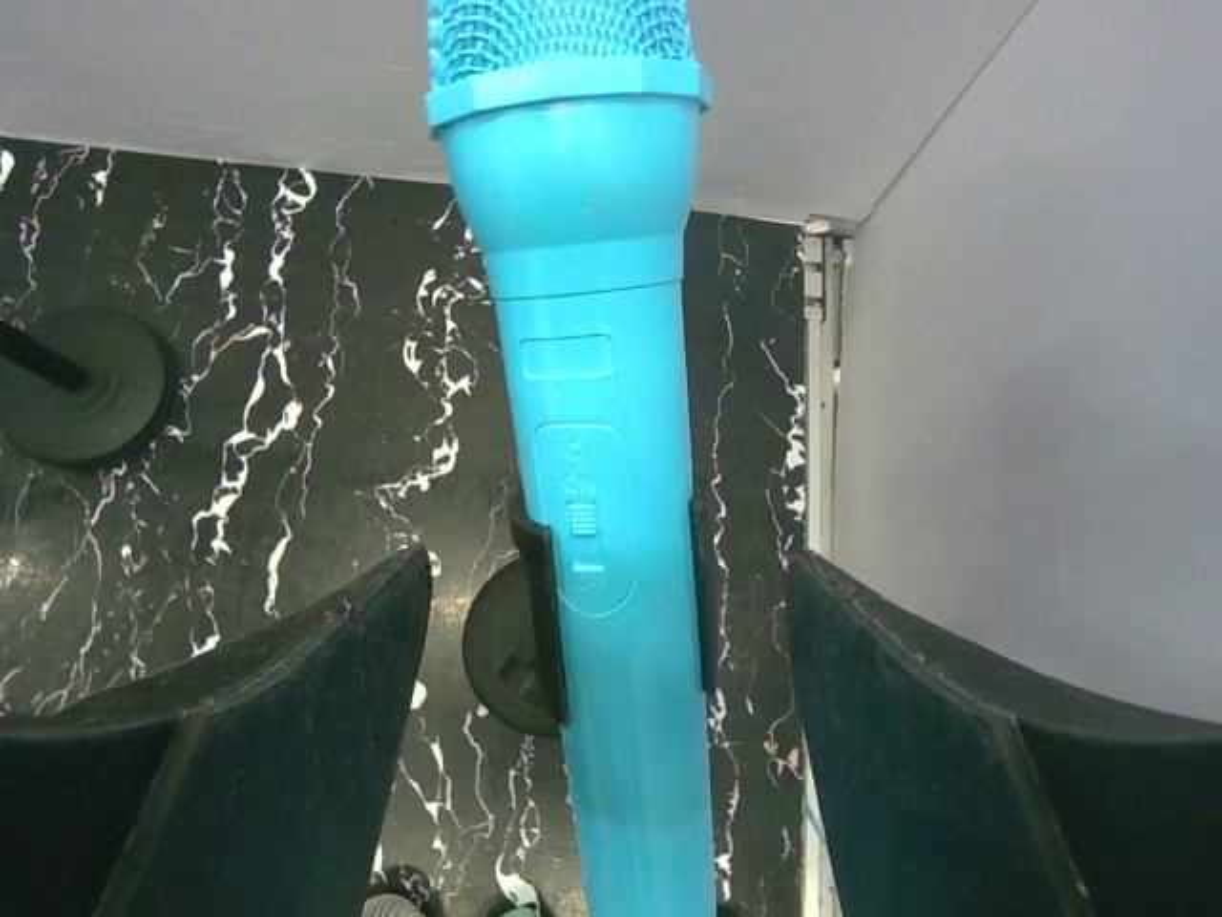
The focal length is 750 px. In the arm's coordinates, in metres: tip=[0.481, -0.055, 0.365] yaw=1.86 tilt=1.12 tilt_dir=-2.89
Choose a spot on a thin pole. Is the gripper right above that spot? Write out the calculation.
Thin pole: pixel (31, 354)
Spot straight below the gripper: (604, 565)
Offset right in the picture ≈ -0.308 m
Offset up in the picture ≈ 0.149 m
Picture right, in the arm's axes = (cos(yaw), sin(yaw)) = (cos(1.86), sin(1.86)) = (-0.285, 0.958)
Picture up, in the arm's axes = (-sin(yaw), cos(yaw)) = (-0.958, -0.285)
Move = offset right × picture right + offset up × picture up = -0.308 × (-0.285, 0.958) + 0.149 × (-0.958, -0.285) = (-0.055, -0.338) m
New position = tip + move = (0.481, -0.055) + (-0.055, -0.338) = (0.426, -0.393) m
Length of the move = √((-0.055)² + (-0.338)²) = 0.342 m
Lined up (within 0.02 m)? 0.342 ≥ 0.02, so no
